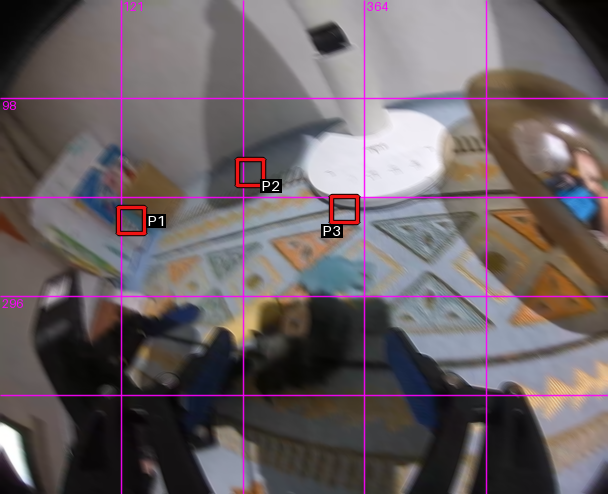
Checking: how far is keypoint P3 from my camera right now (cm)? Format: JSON {"estimate_cm": 20.6}
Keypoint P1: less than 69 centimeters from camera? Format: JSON {"estimate": true}
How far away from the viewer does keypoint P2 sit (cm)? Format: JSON {"estimate_cm": 32.6}
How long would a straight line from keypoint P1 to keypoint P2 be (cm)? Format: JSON {"estimate_cm": 30.0}
